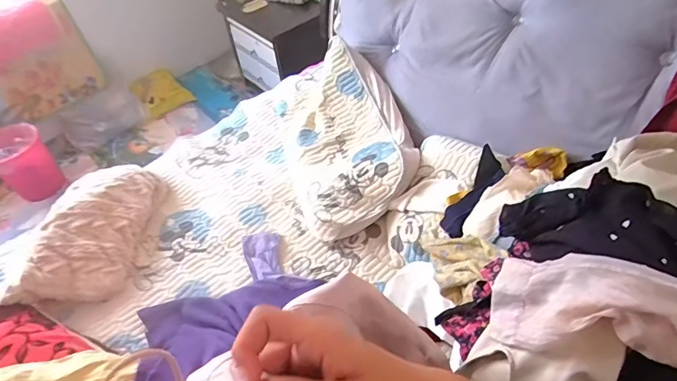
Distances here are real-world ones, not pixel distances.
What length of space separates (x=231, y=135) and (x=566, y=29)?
1035 mm

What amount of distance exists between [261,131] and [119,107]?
1.07m

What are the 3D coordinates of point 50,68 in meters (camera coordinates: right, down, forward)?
(-1.287, -0.542, 2.001)

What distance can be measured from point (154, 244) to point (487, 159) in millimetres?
919

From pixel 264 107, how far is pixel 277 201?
16.26 inches

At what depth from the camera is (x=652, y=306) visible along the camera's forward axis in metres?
0.54

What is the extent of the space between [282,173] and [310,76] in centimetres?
38.6

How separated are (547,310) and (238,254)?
2.689 feet

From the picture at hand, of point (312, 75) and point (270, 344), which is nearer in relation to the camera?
point (270, 344)

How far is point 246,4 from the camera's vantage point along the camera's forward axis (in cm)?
207.9

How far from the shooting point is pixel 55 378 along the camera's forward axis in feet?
2.85

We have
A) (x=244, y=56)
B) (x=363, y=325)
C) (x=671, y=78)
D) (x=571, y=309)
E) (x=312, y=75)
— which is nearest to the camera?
(x=363, y=325)

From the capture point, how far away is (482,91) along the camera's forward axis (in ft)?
4.05

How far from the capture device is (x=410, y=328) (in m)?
0.61

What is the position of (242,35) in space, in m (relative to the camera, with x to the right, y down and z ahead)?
(-0.453, -0.733, 2.125)

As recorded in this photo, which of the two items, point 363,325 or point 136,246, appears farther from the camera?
point 136,246

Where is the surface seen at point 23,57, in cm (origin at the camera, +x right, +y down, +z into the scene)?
(-135.4, -57.4, 192.8)

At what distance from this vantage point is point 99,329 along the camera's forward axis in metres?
1.08

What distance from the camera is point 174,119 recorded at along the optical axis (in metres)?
2.26

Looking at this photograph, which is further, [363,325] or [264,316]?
[363,325]

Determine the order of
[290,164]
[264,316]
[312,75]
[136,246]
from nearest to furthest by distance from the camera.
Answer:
[264,316]
[136,246]
[290,164]
[312,75]

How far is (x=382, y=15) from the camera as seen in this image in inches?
56.07

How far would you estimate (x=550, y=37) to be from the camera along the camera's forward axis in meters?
1.12
